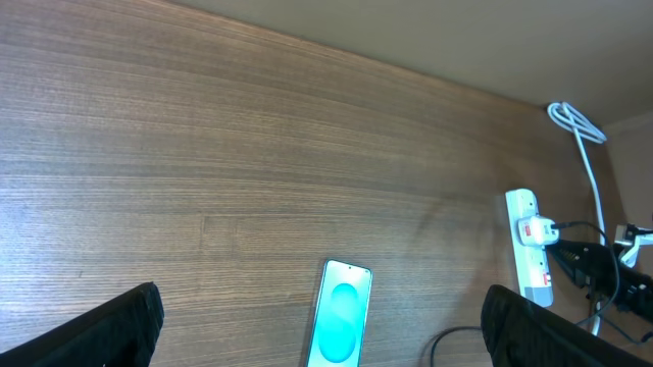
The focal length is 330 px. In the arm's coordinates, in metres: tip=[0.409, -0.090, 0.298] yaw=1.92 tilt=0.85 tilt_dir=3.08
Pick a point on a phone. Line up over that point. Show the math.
Phone: at (343, 299)
Spot straight below the gripper: (210, 291)
Error right in the image ≈ 0.163 m
Error up in the image ≈ -0.009 m
Image right, in the arm's axes = (cos(yaw), sin(yaw)) = (cos(1.92), sin(1.92)) = (-0.342, 0.940)
Image up, in the arm's axes = (-sin(yaw), cos(yaw)) = (-0.940, -0.342)
Move = error right · image right + error up · image up = 0.163 · (-0.342, 0.940) + (-0.009) · (-0.940, -0.342) = (-0.047, 0.156) m
New position = tip + move = (0.409, -0.090) + (-0.047, 0.156) = (0.362, 0.066) m
Length of the move = √((-0.047)² + 0.156²) = 0.163 m
Lined up before the move (within 0.02 m)? 0.163 ≥ 0.02, so no
